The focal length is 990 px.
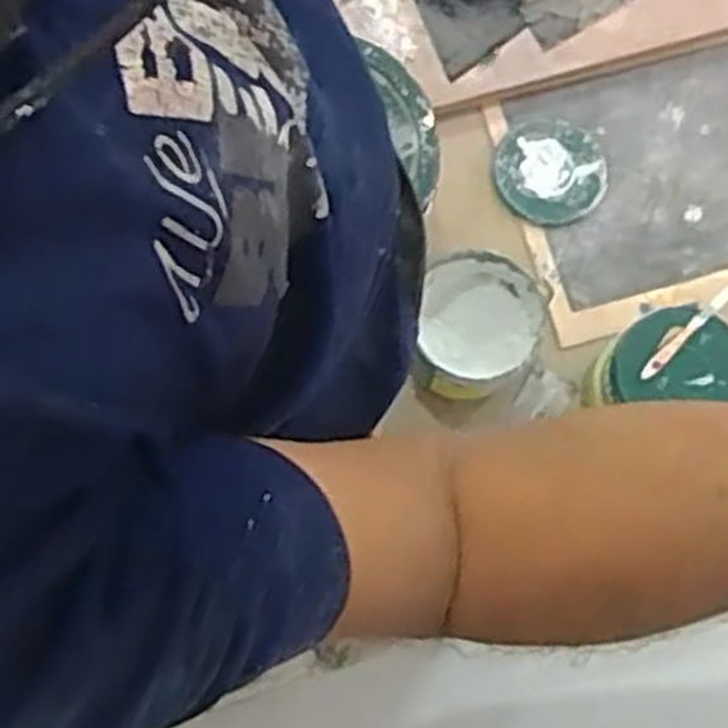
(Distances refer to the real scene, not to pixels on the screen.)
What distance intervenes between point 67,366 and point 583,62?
1355mm

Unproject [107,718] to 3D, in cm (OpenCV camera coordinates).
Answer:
(-6.3, 8.8, 24.8)

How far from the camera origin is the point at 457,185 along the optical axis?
149.0 cm

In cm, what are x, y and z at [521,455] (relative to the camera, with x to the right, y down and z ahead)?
(5.6, 3.2, 35.2)

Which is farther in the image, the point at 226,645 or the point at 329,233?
the point at 329,233

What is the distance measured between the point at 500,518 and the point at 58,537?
0.165m

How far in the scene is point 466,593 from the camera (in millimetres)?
353

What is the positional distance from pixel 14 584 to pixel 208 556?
0.066m

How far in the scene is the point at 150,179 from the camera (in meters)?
0.247

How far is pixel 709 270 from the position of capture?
4.736 feet

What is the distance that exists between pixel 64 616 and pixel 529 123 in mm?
1376

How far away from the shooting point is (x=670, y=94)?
1.513m

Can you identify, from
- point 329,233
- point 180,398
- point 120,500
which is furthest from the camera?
point 329,233

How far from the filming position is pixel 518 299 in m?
1.322

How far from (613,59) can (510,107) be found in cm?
16.4

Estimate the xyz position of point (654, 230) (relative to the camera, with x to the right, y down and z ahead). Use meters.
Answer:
(0.427, -0.197, 1.452)

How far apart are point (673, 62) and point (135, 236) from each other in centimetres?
143.6

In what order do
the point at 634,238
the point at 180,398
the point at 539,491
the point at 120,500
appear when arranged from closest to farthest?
the point at 120,500
the point at 180,398
the point at 539,491
the point at 634,238

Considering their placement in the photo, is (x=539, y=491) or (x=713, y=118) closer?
(x=539, y=491)

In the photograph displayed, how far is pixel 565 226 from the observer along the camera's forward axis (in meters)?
1.464

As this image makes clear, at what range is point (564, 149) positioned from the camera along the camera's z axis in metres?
1.479

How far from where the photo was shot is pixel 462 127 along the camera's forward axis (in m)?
1.493

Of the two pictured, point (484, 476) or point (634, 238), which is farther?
point (634, 238)
